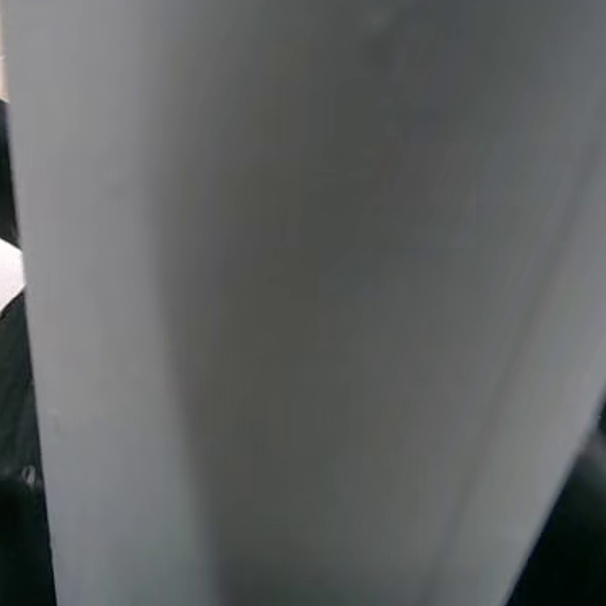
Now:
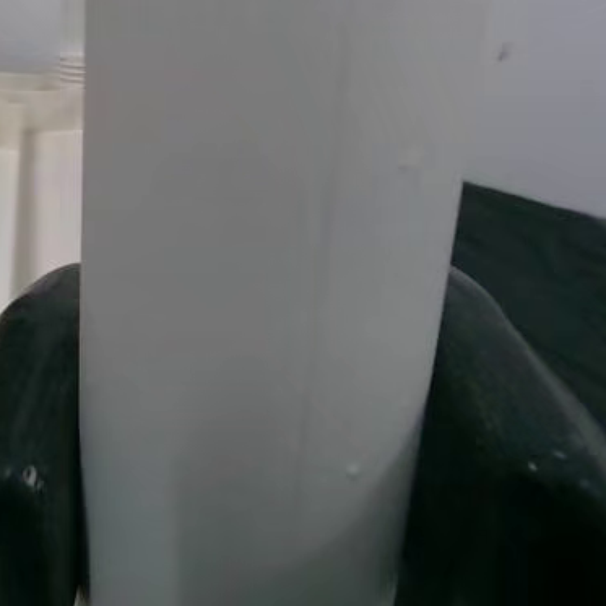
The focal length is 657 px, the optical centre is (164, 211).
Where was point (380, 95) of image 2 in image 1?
out of view
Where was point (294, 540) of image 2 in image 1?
out of view
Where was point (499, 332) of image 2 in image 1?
on the gripper
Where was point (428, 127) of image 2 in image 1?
out of view
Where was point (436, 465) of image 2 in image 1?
on the gripper
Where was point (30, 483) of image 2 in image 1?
on the gripper
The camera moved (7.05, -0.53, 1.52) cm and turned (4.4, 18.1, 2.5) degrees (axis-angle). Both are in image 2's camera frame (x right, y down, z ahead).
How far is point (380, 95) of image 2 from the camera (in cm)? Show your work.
Same point in image 1: out of view, so can't triangulate
Depth by eye ≈ 5.5 cm
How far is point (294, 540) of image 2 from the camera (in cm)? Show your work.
Same point in image 1: out of view, so can't triangulate
Depth by eye ≈ 6.0 cm
